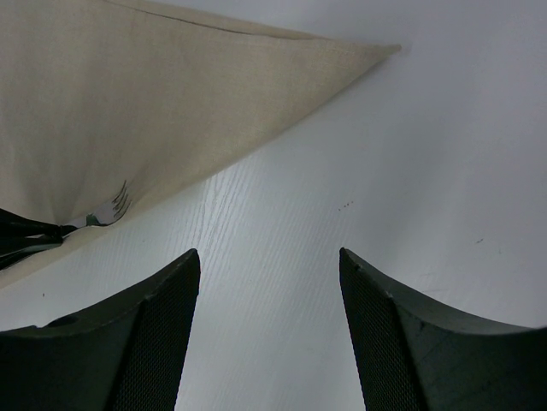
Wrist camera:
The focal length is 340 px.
Query: Measure the surface at (88, 331) to the surface at (243, 163), straight line.
1. 24.7 cm 2. 14.4 cm
Result: 1
Query: Depth of the surface at (243, 163) from the viewer?
1. 62.4 cm 2. 30.2 cm
Result: 2
Query: Camera distance of the surface at (91, 36)?
1. 32.3 cm 2. 51.1 cm
Result: 1
Query: Measure the surface at (91, 36) to the surface at (334, 25), straight line.
1. 23.4 cm 2. 37.1 cm 3. 14.7 cm
Result: 1
Query: Depth estimate for the surface at (363, 207), please.
1. 13.3 cm 2. 28.2 cm 3. 6.3 cm
Result: 2
